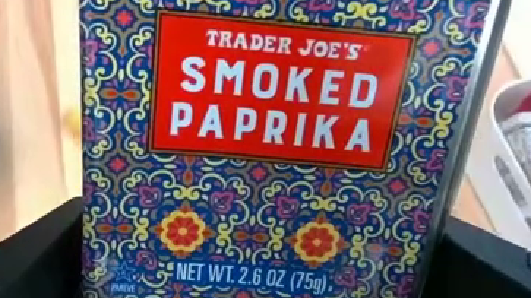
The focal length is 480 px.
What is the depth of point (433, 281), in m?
0.08
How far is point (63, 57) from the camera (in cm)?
46.0
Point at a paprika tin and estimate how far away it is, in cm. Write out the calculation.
Pixel: (293, 8)
Endpoints: (83, 117), (472, 122)
Apparent span = √((472 - 83)² + (122 - 117)²) = 389 px
Actual span ≈ 5.8 cm
Distance from the camera = focal length · actual span / apparent span = 480 · 5.8 / 389 = 7.2 cm
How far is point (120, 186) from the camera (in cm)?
7.5
